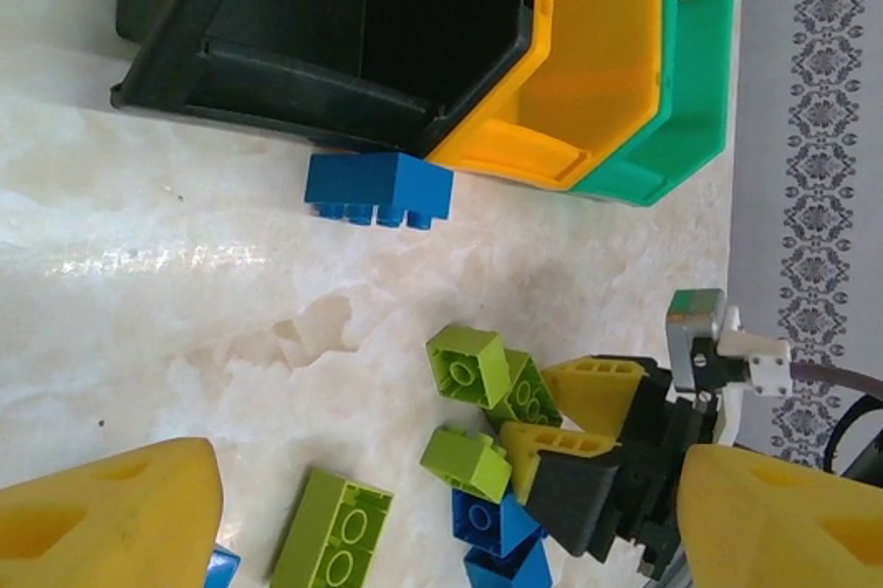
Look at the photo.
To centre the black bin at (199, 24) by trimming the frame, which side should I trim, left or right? Right.
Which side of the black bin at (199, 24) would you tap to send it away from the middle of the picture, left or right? Right.
